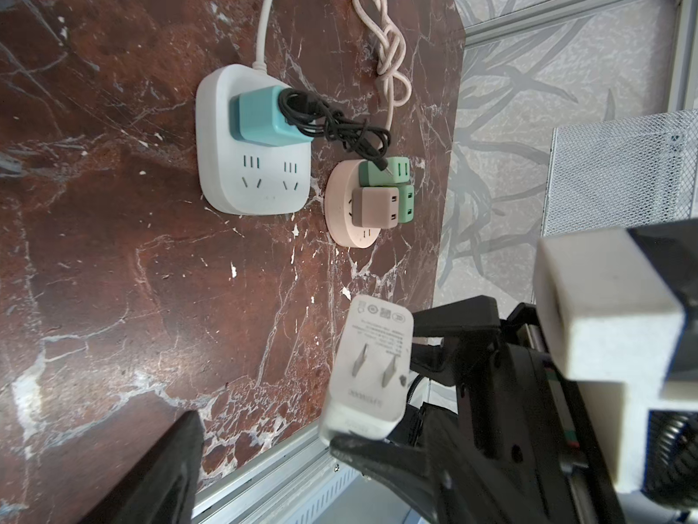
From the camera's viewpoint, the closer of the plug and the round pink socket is the plug.
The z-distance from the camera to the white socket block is 0.238 m.
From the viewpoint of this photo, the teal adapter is 0.177 m away.
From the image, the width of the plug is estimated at 0.033 m.
